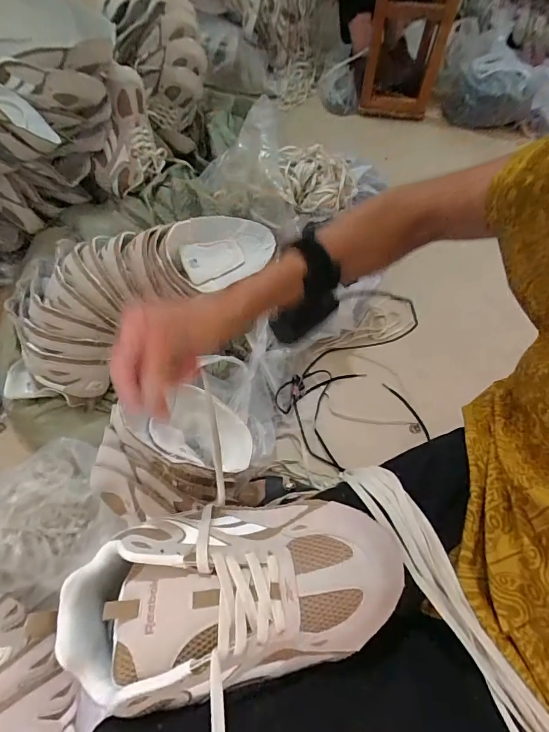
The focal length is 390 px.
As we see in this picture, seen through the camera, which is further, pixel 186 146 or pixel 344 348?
pixel 186 146

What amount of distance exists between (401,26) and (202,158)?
0.867m

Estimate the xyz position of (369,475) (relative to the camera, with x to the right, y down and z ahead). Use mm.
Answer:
(92, 106, 381)

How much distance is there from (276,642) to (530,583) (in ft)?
0.648

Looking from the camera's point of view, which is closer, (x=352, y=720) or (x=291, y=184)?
(x=352, y=720)

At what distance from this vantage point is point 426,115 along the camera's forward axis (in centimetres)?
132.5

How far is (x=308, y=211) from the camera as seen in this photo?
0.809m

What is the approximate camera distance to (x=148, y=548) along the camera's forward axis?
29.7 centimetres

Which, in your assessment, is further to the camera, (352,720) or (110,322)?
(110,322)

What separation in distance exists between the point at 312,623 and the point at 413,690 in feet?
0.314

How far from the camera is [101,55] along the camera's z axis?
738 millimetres

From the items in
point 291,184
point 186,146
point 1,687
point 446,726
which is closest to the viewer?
point 446,726

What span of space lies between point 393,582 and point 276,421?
487 millimetres

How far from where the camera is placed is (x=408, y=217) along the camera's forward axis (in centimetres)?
34.0

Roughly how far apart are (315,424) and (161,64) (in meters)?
0.916

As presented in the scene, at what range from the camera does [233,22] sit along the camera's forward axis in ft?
4.163

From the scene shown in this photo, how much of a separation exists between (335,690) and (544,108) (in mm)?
1615

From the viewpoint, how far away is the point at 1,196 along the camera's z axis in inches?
31.83

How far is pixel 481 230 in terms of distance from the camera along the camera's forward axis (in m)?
0.341

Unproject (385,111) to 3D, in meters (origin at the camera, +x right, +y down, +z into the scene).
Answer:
(0.367, -0.839, 1.300)

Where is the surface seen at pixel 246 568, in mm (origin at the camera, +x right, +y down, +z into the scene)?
(-21, 153, 297)

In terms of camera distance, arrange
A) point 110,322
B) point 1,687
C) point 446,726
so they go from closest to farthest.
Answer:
point 446,726, point 1,687, point 110,322

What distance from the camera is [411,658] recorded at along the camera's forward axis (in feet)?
1.007
